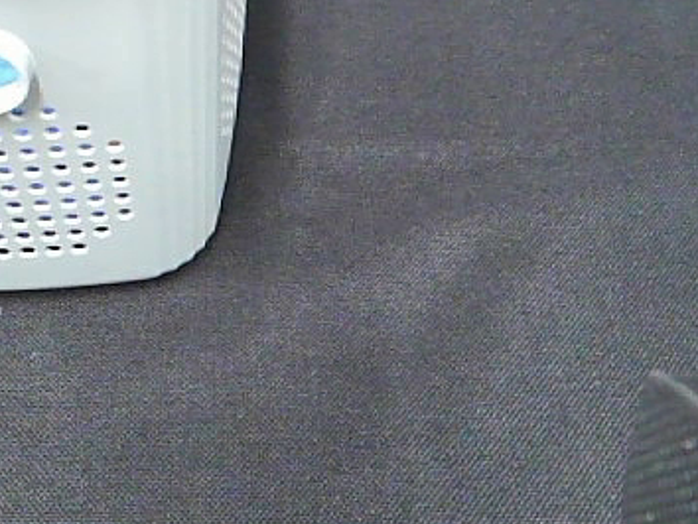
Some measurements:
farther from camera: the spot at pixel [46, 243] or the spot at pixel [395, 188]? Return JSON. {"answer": "spot at pixel [395, 188]"}
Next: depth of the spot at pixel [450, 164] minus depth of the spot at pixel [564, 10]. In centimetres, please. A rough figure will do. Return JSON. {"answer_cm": -7}
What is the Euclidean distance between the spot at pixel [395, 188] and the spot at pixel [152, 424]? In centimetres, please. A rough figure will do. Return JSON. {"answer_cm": 16}
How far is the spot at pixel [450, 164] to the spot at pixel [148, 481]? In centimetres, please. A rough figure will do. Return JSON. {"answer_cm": 21}
